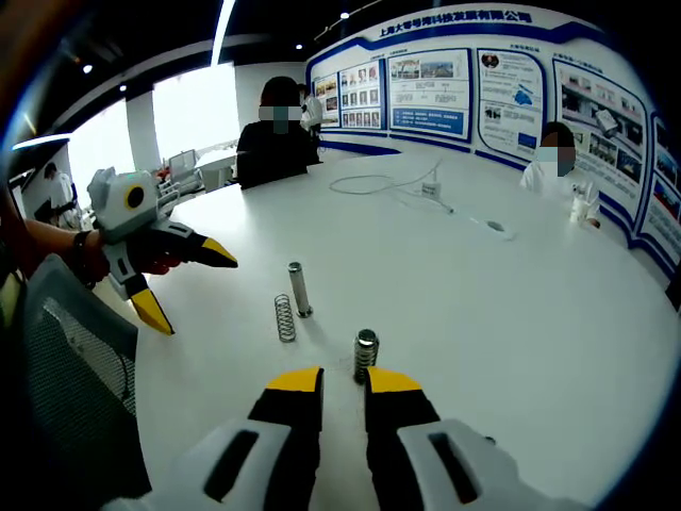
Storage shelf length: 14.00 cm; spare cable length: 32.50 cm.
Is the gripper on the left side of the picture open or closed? The gripper on the left is open.
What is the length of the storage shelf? 14.00 cm
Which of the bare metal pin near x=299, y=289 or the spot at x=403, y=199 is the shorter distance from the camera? bare metal pin near x=299, y=289
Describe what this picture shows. Two grippers with yellow tips reach over a white table holding small metal pins and springs, with people seated around it and blue and white display boards on the wall behind.
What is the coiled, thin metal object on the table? It is a small metal spring.
